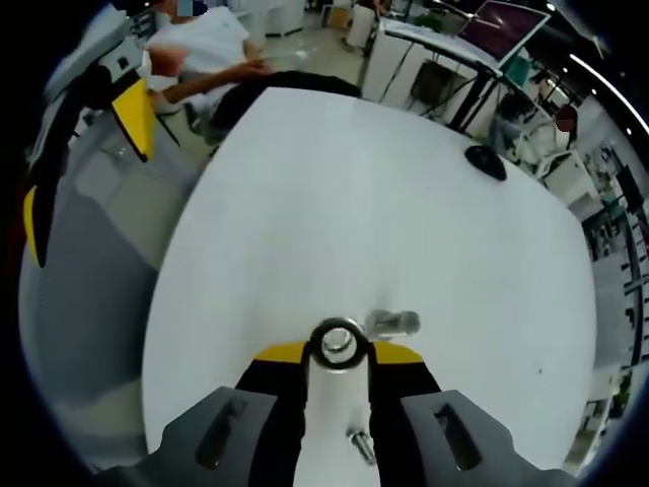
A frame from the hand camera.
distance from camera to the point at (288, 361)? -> Roughly 8.7cm from the viewpoint.
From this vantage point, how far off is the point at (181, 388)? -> The point at (181, 388) sits about 14.6cm away.
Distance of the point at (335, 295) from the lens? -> The point at (335, 295) sits about 20.7cm away.
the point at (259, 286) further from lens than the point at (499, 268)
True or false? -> False.
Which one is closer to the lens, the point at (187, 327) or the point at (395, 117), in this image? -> That's the point at (187, 327).
